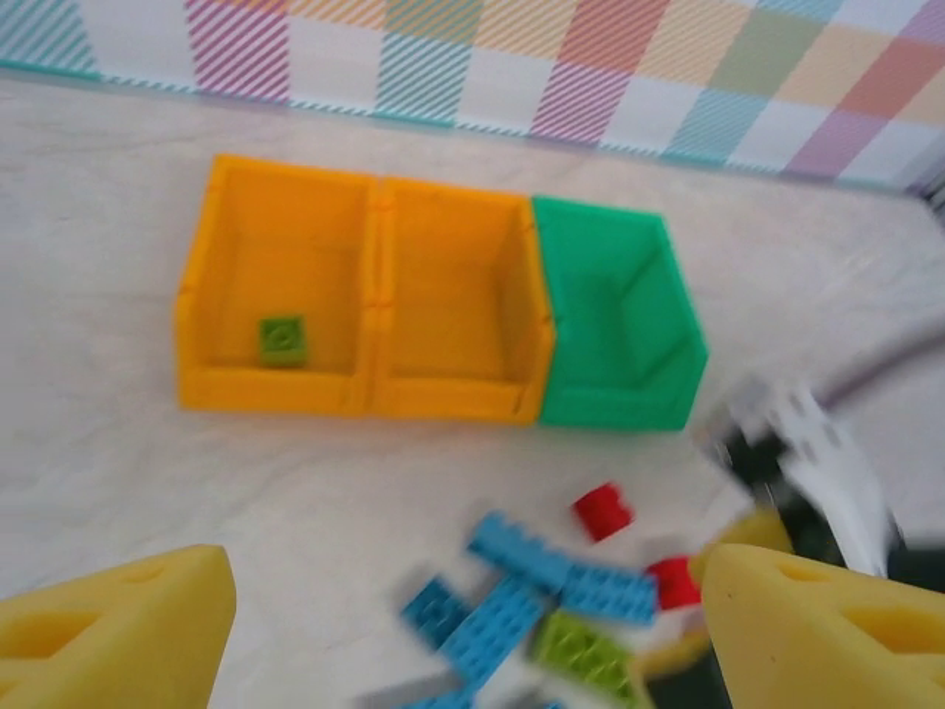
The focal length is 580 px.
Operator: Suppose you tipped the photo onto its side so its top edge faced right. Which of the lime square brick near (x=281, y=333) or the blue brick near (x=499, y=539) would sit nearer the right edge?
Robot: the lime square brick
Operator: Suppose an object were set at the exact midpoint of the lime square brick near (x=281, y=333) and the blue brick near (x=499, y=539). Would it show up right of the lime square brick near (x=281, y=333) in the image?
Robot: yes
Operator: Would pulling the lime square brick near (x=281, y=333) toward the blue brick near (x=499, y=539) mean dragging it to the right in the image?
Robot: yes
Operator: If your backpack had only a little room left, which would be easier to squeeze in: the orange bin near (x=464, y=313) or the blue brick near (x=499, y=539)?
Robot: the blue brick
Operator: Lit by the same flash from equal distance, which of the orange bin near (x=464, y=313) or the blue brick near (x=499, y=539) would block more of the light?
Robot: the orange bin
